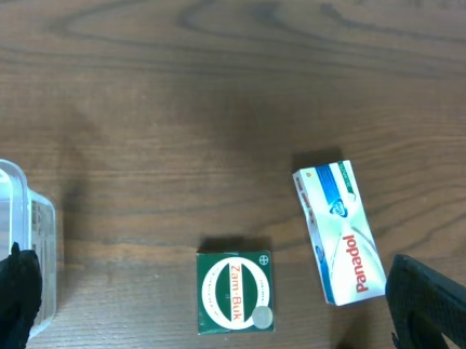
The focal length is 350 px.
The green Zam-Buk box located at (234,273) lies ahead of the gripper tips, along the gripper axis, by 0.151 m.
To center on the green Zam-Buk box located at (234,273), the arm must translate right.
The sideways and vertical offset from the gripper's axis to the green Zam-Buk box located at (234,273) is 0.016 m right and 0.140 m down.
